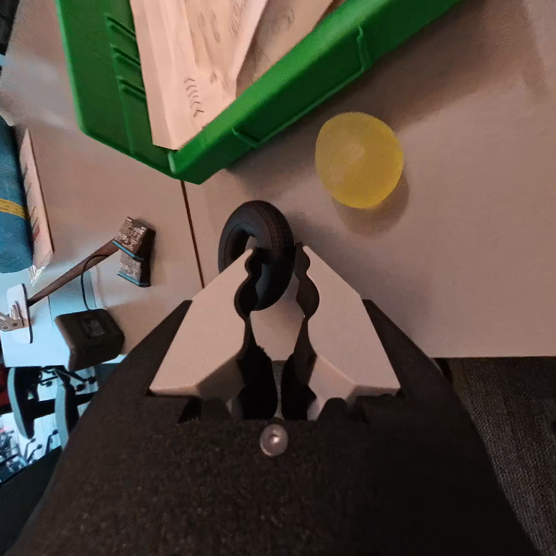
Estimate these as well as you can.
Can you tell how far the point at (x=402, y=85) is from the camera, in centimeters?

13.5

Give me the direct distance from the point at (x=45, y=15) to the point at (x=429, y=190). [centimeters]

69.7

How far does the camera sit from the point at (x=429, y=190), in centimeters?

13.1

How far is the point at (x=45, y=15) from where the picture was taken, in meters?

0.408

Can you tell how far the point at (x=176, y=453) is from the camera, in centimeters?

4.8

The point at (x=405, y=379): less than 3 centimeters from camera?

no

